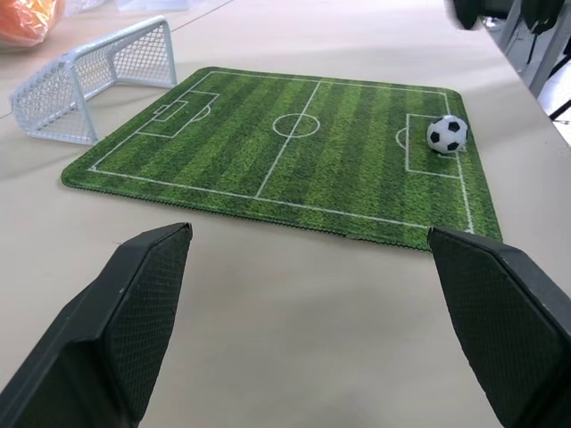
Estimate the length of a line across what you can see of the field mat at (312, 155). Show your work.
Physical span ≈ 23.4 cm
Opposite edges: (111, 133), (484, 175)
Span in pixels = √((484 - 111)² + (175 - 133)²) = 375 px
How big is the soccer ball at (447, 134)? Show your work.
Physical span ≈ 2.3 cm
Opposite edges: (447, 115), (447, 153)
Span in pixels = 153 - 115 = 38 px
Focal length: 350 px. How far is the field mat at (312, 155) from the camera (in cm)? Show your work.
Distance from the camera = focal length × physical span / span in pixels = 350 × 23.4 / 375 = 21.8 cm
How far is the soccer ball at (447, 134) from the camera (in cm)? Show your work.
Distance from the camera = focal length × physical span / span in pixels = 350 × 2.3 / 38 = 21.2 cm
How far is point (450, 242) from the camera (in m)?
0.092
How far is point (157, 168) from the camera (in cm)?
20.1
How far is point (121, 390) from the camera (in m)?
0.062
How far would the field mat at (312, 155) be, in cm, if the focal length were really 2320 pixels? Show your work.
Distance from the camera = focal length × physical span / span in pixels = 2320 × 23.4 / 375 = 144.8 cm
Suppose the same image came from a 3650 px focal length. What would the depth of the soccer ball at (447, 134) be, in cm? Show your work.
Distance from the camera = focal length × physical span / span in pixels = 3650 × 2.3 / 38 = 220.9 cm
